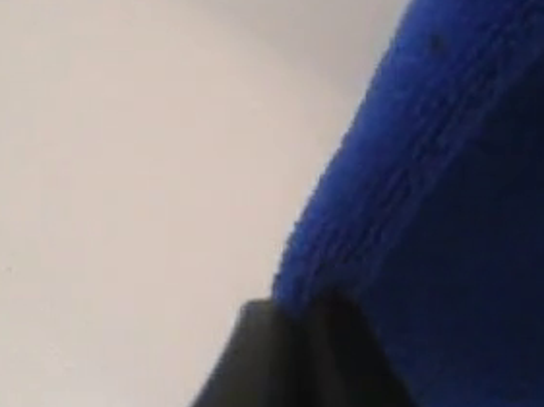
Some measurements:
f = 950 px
- the point at x=308, y=357 z distance from camera: 101mm.
- the point at x=208, y=146 z distance from camera: 261mm.
- the point at x=291, y=344 z distance from camera: 103mm.
- the point at x=364, y=375 z distance from camera: 97mm.
- the point at x=215, y=22 z distance from camera: 264mm.
